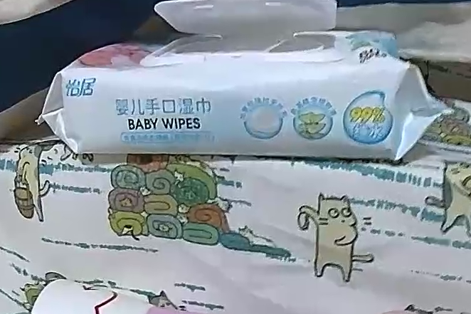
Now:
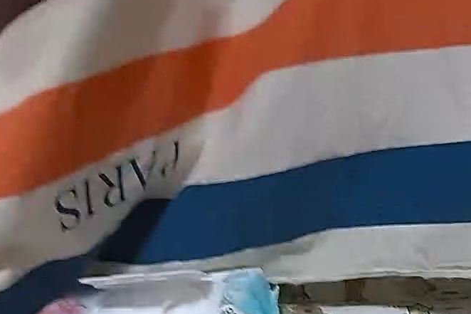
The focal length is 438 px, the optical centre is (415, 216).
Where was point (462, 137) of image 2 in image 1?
out of view
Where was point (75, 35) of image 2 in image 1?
out of view
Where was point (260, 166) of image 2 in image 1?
out of view
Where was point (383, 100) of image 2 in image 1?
out of view
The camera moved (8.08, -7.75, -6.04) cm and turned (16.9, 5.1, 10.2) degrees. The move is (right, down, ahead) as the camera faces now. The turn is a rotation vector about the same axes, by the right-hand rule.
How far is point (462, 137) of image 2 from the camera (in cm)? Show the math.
Match in image 1: out of view, so can't triangulate
Estimated depth ≈ 34.1 cm
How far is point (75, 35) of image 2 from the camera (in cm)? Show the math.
Match in image 1: out of view, so can't triangulate
Estimated depth ≈ 19.7 cm
